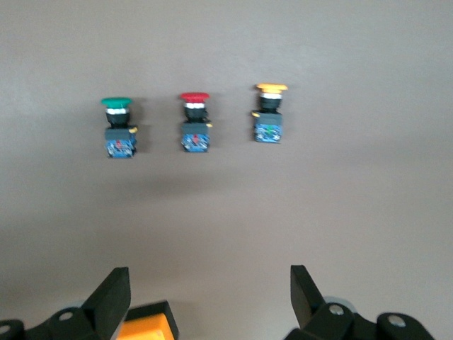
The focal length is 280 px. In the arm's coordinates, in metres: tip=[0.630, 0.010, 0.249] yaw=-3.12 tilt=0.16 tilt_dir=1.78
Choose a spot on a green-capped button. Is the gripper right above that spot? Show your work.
Green-capped button: pixel (114, 102)
Where the gripper would land: (214, 166)
Error right in the image ≈ -0.123 m
Error up in the image ≈ 0.095 m
Image right, in the arm's axes = (cos(yaw), sin(yaw)) = (cos(-3.12), sin(-3.12)) = (-1.000, -0.022)
Image up, in the arm's axes = (-sin(yaw), cos(yaw)) = (0.022, -1.000)
Move = error right · image right + error up · image up = -0.123 · (-1.000, -0.022) + 0.095 · (0.022, -1.000) = (0.125, -0.092) m
New position = tip + move = (0.630, 0.010) + (0.125, -0.092) = (0.755, -0.082) m
Distance to move = √(0.125² + (-0.092)²) = 0.155 m
Lined up (within 0.02 m)? 0.155 ≥ 0.02, so no
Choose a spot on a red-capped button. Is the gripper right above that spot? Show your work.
Red-capped button: pixel (191, 97)
Where the gripper would land: (214, 166)
Error right in the image ≈ -0.026 m
Error up in the image ≈ 0.100 m
Image right, in the arm's axes = (cos(yaw), sin(yaw)) = (cos(-3.12), sin(-3.12)) = (-1.000, -0.022)
Image up, in the arm's axes = (-sin(yaw), cos(yaw)) = (0.022, -1.000)
Move = error right · image right + error up · image up = -0.026 · (-1.000, -0.022) + 0.100 · (0.022, -1.000) = (0.028, -0.099) m
New position = tip + move = (0.630, 0.010) + (0.028, -0.099) = (0.658, -0.089) m
Distance to move = √(0.028² + (-0.099)²) = 0.103 m
Lined up (within 0.02 m)? 0.103 ≥ 0.02, so no
